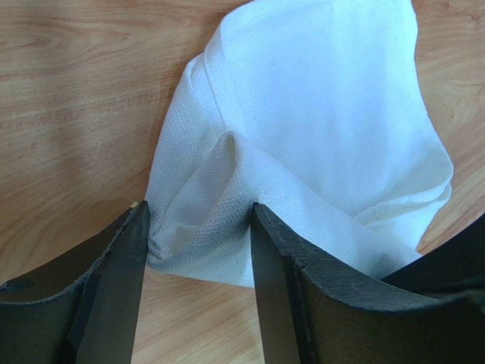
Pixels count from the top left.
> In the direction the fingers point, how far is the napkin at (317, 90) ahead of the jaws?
3.4 inches.
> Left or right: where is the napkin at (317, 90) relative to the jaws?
Right.
